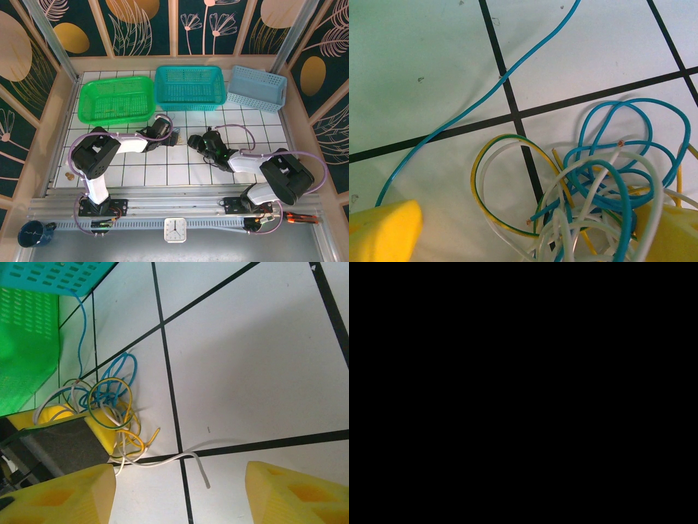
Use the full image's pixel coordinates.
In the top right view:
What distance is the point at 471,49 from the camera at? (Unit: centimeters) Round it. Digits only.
11

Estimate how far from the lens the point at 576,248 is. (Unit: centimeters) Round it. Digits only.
10

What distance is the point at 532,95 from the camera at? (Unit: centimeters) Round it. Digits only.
11

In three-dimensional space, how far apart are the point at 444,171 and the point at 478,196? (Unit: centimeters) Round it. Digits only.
2

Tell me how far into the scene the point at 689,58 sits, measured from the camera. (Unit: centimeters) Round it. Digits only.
12

